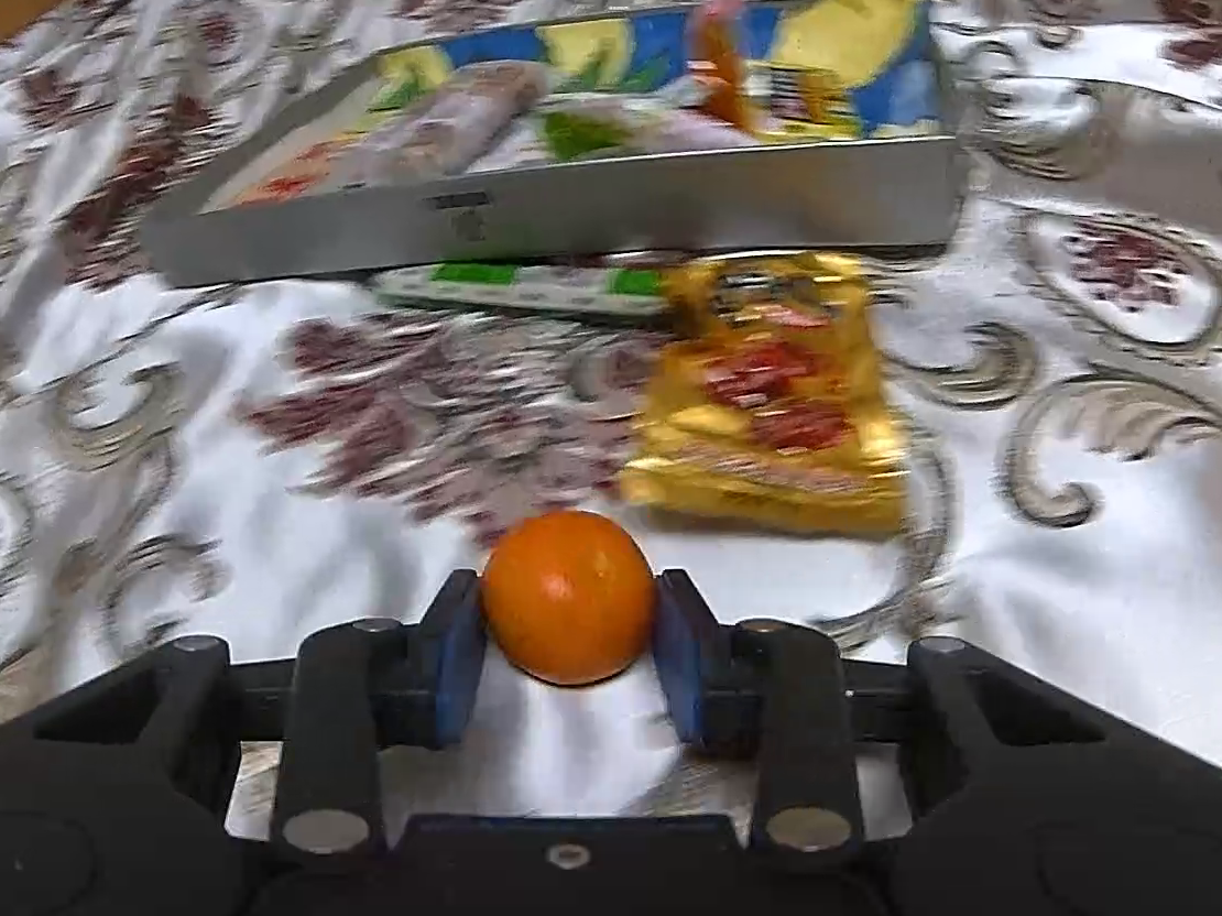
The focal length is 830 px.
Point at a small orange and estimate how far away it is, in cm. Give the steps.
Location: (568, 598)
Edges: (542, 515), (597, 680)
Apparent size = √((597 − 542)² + (680 − 515)²) = 174 px
Physical size ≈ 2.9 cm
Distance = focal length × physical size / apparent size = 830 × 2.9 / 174 = 13.8 cm
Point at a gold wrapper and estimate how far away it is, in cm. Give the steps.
Location: (764, 418)
Edges: (647, 387), (883, 395)
Apparent size = √((883 − 647)² + (395 − 387)²) = 236 px
Physical size ≈ 5.9 cm
Distance = focal length × physical size / apparent size = 830 × 5.9 / 236 = 20.8 cm
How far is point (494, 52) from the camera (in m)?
0.500
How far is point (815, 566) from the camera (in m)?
0.167
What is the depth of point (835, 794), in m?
0.061
